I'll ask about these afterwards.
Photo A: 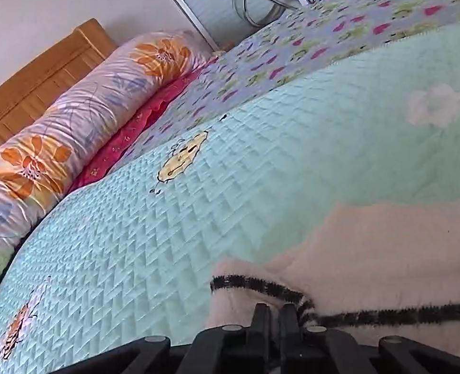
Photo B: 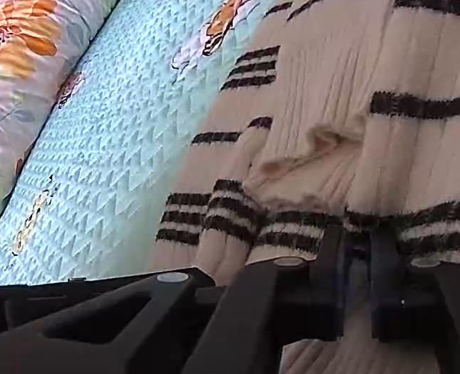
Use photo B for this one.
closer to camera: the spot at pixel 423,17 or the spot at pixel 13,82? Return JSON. {"answer": "spot at pixel 423,17"}
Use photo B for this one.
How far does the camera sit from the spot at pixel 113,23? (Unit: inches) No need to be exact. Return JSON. {"answer_in": 38}
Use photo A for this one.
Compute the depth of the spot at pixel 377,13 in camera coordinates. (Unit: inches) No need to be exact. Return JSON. {"answer_in": 19}
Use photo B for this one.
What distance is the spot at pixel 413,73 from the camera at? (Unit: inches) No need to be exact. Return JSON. {"answer_in": 6}
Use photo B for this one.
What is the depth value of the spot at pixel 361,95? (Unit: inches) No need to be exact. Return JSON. {"answer_in": 6}
